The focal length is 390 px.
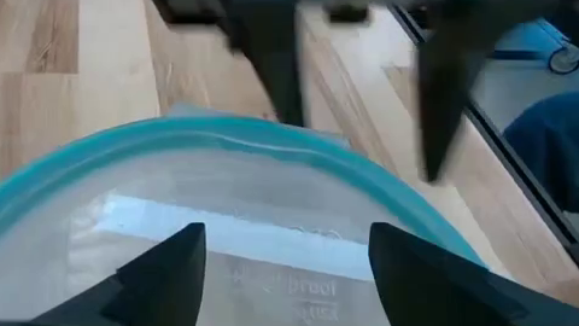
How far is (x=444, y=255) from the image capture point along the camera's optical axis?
0.086 metres

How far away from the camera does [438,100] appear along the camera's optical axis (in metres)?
0.178

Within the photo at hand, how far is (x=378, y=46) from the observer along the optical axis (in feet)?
1.150

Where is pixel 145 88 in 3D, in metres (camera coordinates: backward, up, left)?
(-0.238, 0.046, 0.090)

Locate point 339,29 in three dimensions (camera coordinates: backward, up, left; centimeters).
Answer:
(-34.9, 11.6, -4.3)

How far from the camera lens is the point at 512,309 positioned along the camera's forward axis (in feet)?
0.206

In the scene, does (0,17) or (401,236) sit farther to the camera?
(0,17)

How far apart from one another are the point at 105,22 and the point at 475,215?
280 mm

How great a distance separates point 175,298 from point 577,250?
0.862 ft

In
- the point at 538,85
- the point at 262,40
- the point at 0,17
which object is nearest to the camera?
the point at 262,40

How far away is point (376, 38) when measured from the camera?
0.359 metres

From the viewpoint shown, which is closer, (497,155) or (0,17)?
(0,17)

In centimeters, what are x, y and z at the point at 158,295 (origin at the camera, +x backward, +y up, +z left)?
(-6.6, -2.3, 2.3)

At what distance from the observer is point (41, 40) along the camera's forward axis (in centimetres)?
23.6

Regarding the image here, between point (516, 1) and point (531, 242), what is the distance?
0.525ft

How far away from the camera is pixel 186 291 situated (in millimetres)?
82

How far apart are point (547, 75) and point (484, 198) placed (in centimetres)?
194.2

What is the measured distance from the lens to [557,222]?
267 millimetres

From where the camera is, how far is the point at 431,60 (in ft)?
0.579

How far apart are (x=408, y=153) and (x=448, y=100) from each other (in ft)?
0.322

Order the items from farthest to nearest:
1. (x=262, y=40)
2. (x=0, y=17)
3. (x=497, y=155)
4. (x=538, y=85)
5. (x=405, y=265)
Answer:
(x=538, y=85) → (x=497, y=155) → (x=0, y=17) → (x=262, y=40) → (x=405, y=265)

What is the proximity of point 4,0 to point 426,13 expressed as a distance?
26.4cm

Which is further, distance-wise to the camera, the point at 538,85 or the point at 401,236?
the point at 538,85
